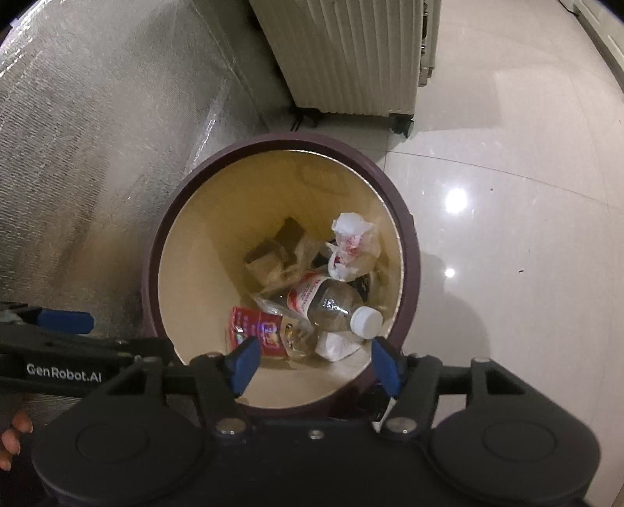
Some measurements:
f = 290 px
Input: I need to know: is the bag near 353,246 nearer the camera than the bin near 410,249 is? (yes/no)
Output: no
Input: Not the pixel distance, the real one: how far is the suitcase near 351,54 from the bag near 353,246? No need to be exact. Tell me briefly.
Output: About 52 cm.
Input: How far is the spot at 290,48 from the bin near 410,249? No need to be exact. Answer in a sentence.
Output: I'd say 60 cm.
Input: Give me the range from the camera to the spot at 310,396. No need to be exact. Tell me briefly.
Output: Somewhere near 21 cm.
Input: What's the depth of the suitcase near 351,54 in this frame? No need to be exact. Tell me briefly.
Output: 51 cm from the camera.
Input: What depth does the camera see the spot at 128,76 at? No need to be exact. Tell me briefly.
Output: Close to 24 cm.
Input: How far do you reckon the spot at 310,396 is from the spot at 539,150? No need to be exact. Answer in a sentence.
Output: I'd say 96 cm.
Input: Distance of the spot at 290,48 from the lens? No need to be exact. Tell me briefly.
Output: 52 cm from the camera.
